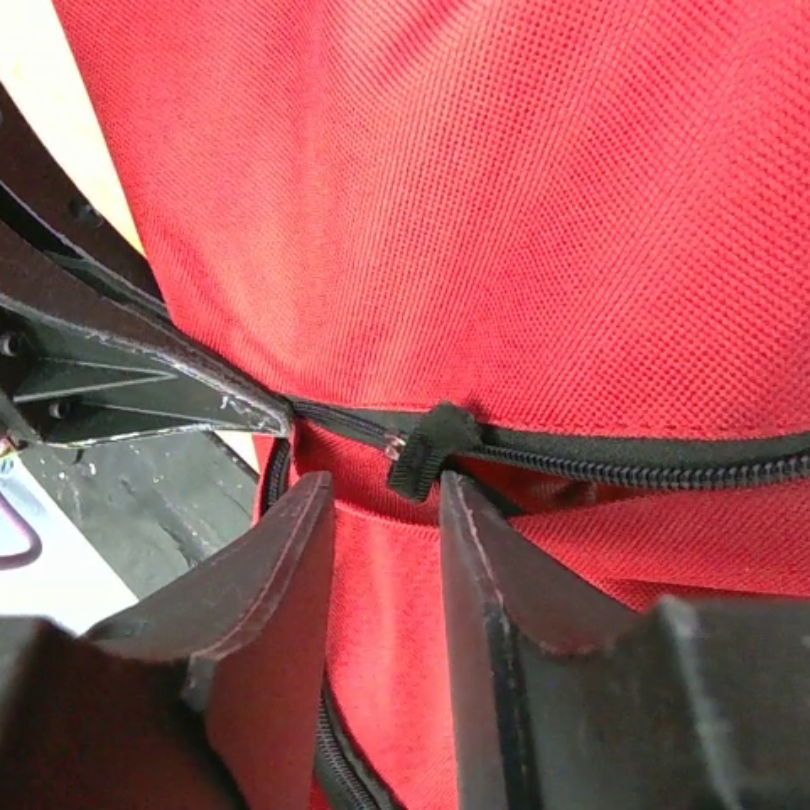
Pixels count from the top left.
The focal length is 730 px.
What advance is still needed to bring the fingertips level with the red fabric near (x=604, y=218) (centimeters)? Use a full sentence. Counting only the direction the gripper points, the red fabric near (x=604, y=218) is ahead of the jaw tips by 2.6 centimeters.
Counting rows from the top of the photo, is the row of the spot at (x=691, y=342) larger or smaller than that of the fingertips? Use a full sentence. The row number is smaller for the spot at (x=691, y=342).
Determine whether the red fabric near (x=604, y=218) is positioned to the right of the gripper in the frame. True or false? True.
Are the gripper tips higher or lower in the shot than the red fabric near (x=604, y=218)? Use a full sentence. The gripper tips are lower in the shot.
